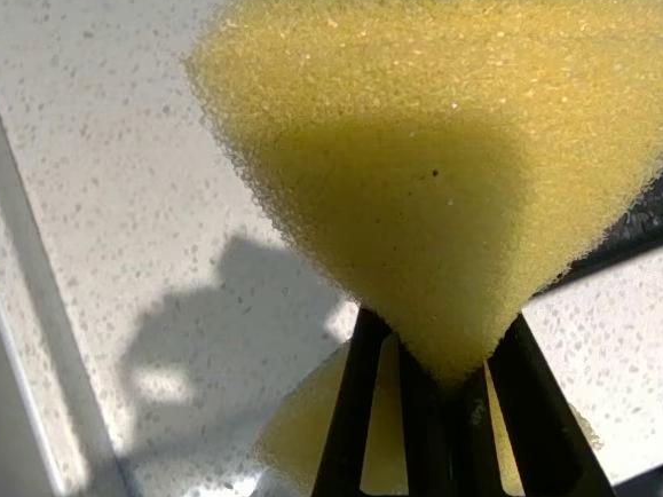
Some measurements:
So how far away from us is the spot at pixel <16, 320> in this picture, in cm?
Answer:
It's roughly 32.4 cm from the lens.
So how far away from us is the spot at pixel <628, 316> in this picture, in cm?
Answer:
It's roughly 36.9 cm from the lens.
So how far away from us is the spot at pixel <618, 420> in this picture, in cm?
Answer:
It's roughly 35.8 cm from the lens.
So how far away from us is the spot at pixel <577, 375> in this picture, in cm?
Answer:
It's roughly 36.2 cm from the lens.
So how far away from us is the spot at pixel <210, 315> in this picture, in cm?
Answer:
It's roughly 36.9 cm from the lens.
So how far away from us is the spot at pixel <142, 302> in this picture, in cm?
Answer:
It's roughly 37.0 cm from the lens.
